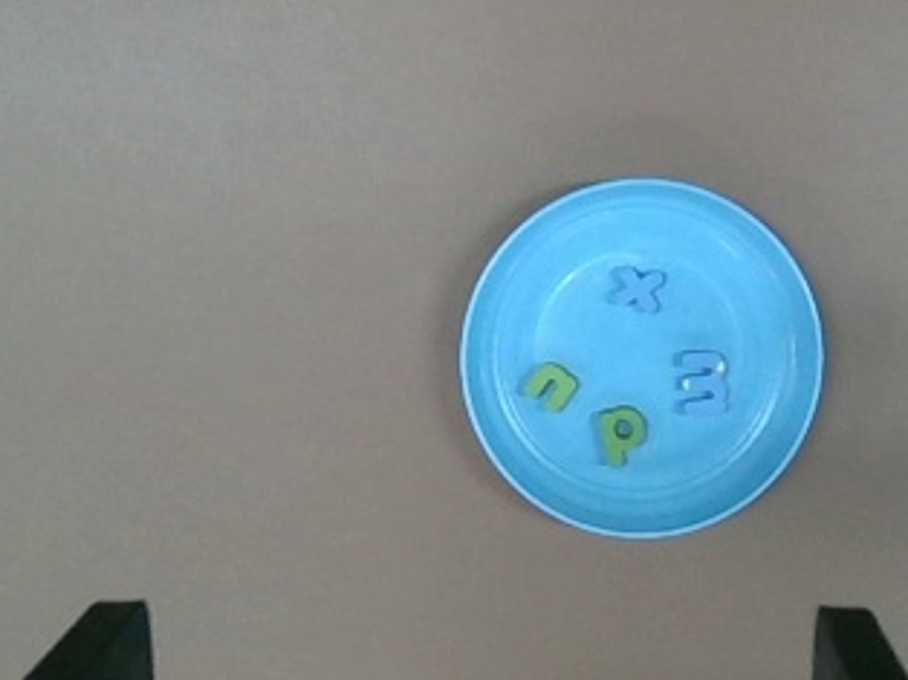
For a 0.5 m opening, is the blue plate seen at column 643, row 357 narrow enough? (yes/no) yes
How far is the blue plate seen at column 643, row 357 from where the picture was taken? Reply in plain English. The z-distance from the camera to the blue plate seen at column 643, row 357 is 0.642 m.
